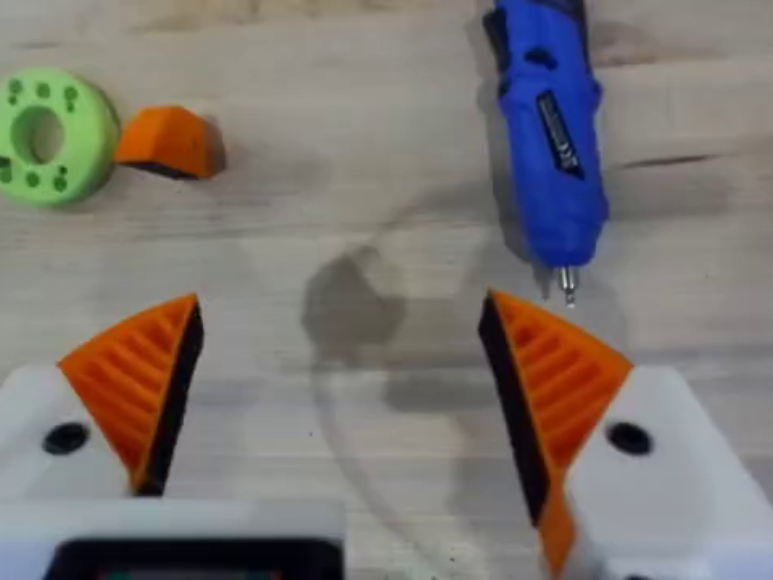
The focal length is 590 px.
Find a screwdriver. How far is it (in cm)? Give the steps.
Position in the image: (546, 136)
Edge pixels: (509, 146), (595, 131)
Apparent span = √((595 - 509)² + (146 - 131)²) = 87 px
True span ≈ 4.5 cm
Distance from the camera = focal length · true span / apparent span = 590 · 4.5 / 87 = 30.5 cm
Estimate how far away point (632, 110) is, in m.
0.346
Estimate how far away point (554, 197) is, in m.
0.313
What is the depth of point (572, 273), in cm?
34.0
